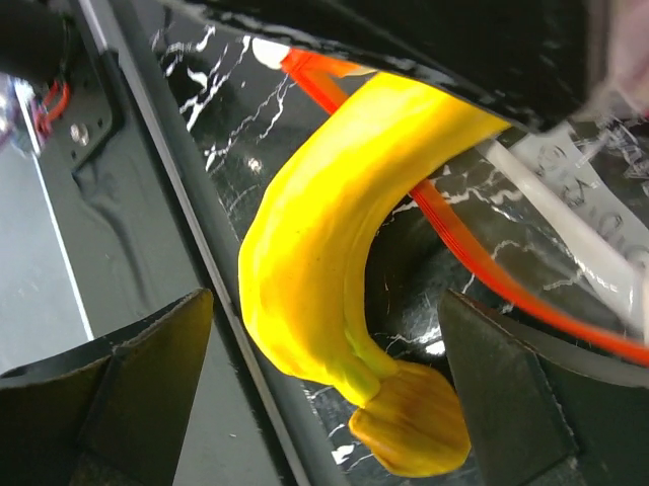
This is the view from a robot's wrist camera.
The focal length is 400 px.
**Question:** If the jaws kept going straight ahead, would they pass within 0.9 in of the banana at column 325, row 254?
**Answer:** Yes.

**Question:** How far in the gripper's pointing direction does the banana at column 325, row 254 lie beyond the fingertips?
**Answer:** 0.012 m.

